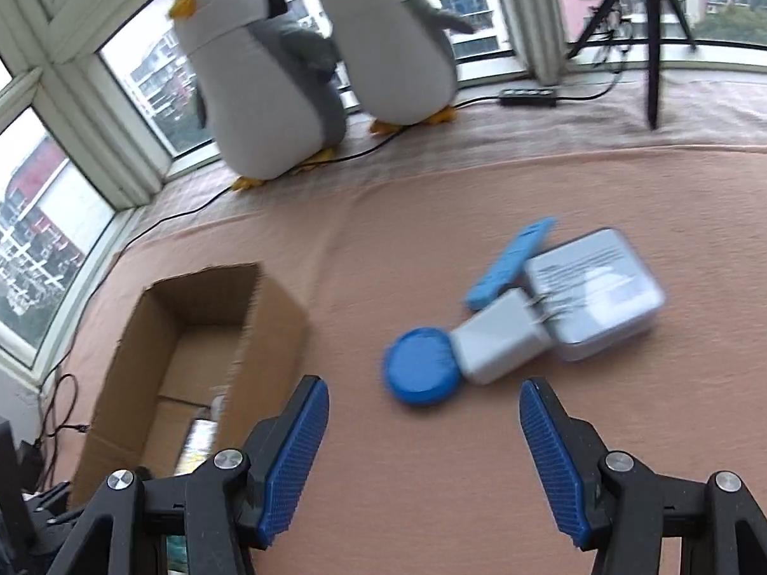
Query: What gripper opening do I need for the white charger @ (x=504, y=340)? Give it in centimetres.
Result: 5.2 cm.
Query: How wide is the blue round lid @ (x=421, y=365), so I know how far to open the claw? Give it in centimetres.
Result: 4.6 cm.
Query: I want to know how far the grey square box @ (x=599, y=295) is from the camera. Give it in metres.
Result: 0.208 m.
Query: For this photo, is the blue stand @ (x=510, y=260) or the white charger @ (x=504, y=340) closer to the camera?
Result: The white charger.
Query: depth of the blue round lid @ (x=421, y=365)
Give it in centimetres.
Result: 23.0 cm.
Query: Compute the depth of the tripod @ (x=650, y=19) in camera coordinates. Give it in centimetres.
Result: 26.1 cm.
